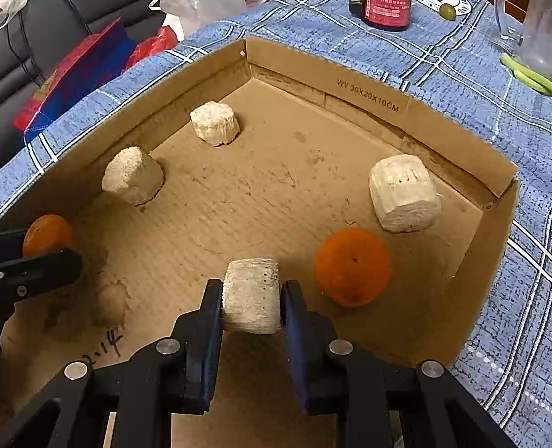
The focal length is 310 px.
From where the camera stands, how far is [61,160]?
146 mm

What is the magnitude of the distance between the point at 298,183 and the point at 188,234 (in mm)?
65

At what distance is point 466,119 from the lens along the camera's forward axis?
18.7 centimetres

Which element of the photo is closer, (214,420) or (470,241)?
(214,420)

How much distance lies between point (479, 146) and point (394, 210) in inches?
2.49

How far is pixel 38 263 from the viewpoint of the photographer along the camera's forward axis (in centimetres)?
10.6

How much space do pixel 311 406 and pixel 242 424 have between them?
0.06 metres

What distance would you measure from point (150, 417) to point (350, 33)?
312 millimetres

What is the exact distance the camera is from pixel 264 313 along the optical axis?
0.335ft

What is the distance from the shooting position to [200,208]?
0.16 meters

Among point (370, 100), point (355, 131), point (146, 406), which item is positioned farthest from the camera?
point (355, 131)

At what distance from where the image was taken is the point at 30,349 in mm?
122

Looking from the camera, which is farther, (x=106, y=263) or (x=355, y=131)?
(x=355, y=131)

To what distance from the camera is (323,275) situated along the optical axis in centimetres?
12.2

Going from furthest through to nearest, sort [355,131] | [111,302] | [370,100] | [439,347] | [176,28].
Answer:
[176,28] > [355,131] > [370,100] > [111,302] > [439,347]

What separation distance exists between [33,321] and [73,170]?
9.7 centimetres

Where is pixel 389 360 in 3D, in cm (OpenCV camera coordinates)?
(5.2, 6.1, 12.0)

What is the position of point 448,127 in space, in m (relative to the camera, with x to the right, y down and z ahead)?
(0.093, -0.050, 0.138)

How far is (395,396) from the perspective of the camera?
0.07m

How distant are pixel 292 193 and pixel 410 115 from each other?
0.265ft

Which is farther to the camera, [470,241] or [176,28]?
[176,28]

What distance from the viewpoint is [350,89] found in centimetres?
16.8

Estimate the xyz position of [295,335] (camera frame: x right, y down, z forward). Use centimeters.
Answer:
(0.6, 3.3, 8.6)
